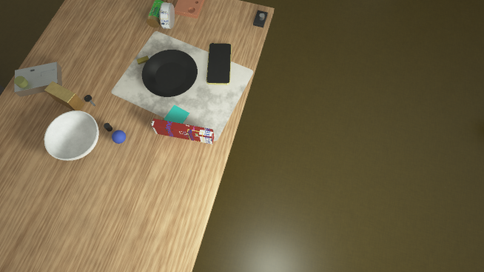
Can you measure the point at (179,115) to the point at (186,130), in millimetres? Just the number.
105
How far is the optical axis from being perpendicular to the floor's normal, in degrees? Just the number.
69
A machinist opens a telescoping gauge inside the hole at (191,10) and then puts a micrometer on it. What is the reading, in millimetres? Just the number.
26
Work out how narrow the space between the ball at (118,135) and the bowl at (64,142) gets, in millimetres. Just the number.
36
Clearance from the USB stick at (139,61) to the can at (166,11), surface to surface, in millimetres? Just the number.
106
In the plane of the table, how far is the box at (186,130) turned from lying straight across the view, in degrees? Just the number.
10
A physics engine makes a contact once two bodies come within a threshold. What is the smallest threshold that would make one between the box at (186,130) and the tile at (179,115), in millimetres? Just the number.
9
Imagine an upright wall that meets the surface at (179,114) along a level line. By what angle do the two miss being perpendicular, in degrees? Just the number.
0
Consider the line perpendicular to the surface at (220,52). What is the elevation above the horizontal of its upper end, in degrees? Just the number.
90
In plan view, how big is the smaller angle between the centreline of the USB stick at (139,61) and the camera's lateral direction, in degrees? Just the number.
25
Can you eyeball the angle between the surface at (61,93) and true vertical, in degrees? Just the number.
90
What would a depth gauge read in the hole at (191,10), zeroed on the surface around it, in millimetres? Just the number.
9
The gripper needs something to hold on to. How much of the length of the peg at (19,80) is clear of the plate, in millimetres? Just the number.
21
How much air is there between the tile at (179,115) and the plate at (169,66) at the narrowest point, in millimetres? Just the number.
27
